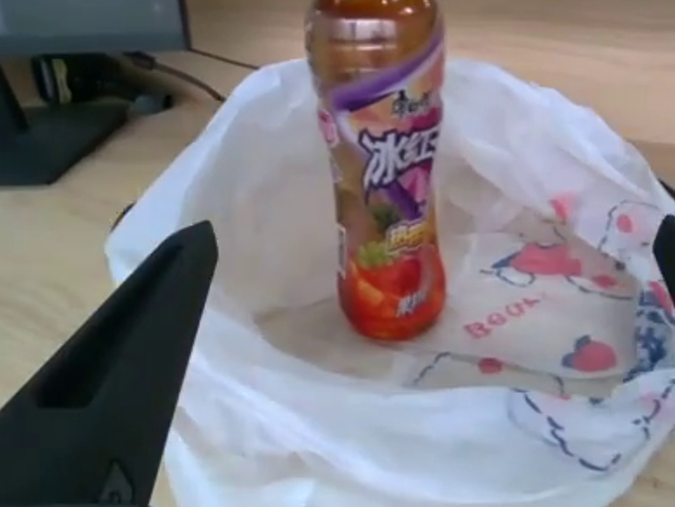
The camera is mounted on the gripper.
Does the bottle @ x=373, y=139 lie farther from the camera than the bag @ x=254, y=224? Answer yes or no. No.
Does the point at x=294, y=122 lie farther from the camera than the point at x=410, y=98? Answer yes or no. Yes.
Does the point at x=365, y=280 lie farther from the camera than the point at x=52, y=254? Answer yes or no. No.
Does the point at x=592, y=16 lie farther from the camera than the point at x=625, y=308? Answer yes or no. Yes.
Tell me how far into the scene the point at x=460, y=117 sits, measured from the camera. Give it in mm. 397 mm.
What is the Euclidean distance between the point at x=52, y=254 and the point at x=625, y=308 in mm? 424 mm.
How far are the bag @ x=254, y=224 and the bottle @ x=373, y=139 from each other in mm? 112 mm.
